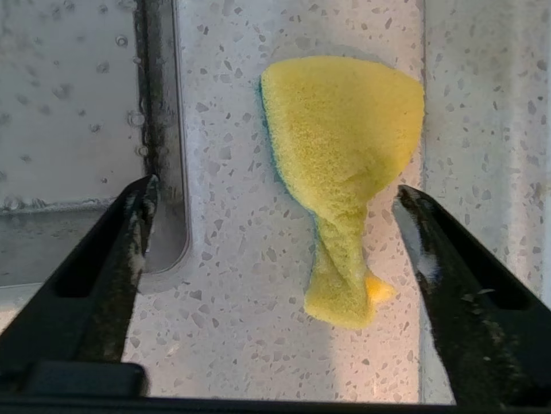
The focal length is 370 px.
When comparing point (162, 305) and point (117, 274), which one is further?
point (162, 305)

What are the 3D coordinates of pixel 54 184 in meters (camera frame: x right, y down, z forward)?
(-0.196, -0.020, 0.309)

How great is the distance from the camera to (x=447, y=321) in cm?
9.1

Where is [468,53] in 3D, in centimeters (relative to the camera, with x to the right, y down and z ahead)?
(7.1, -5.7, 14.1)

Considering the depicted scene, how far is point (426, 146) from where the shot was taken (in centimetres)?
16.0

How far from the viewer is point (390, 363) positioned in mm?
164

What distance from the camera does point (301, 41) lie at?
14.3cm

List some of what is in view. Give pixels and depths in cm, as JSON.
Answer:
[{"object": "sponge", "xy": [343, 156], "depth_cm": 13.7}]

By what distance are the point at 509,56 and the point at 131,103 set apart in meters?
0.291

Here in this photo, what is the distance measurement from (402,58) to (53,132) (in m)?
0.289

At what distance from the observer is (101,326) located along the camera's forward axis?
7.3 cm

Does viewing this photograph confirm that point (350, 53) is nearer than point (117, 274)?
No

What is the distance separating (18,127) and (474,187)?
1.111ft

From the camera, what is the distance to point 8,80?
0.960ft

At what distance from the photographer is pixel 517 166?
13.5 centimetres

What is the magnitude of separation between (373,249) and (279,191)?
0.047 metres

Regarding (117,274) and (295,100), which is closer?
(117,274)

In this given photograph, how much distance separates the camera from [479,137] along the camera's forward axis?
140 millimetres
